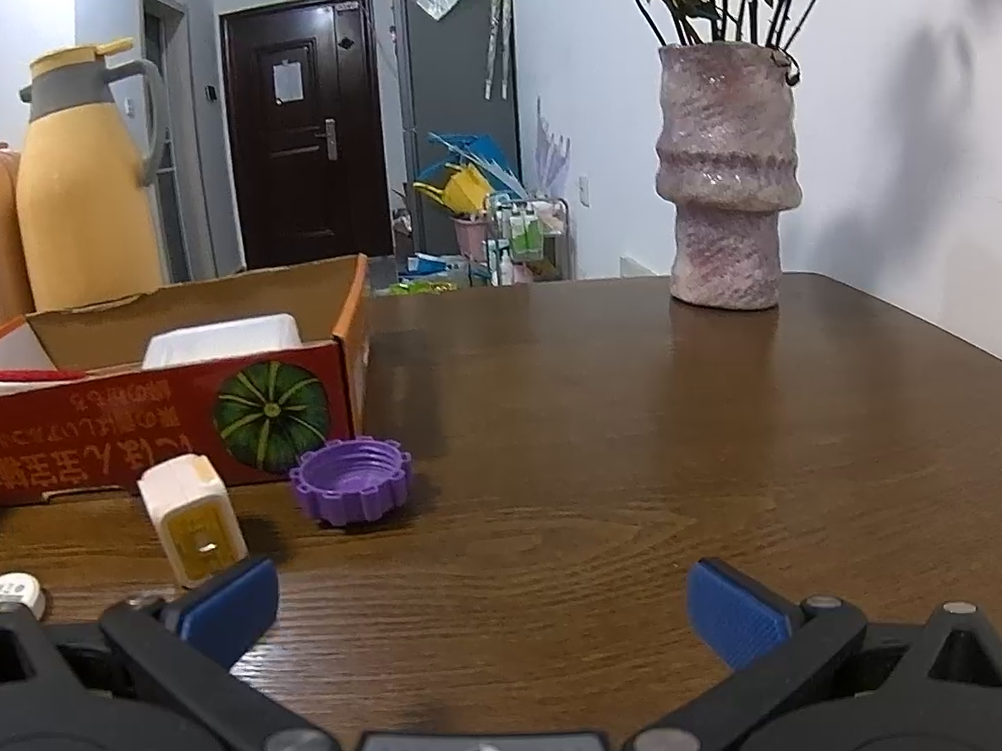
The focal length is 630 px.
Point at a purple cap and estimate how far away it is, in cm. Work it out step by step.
Position in the image: (339, 499)
Endpoints: (294, 492), (411, 471)
Apparent size = sqrt((411 - 294)^2 + (492 - 471)^2) = 119 px
Physical size: about 5.2 cm
Distance from the camera = focal length * physical size / apparent size = 630 * 5.2 / 119 = 27.5 cm
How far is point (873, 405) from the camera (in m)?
0.344
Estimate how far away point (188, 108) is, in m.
3.479
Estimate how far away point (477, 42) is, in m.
2.640
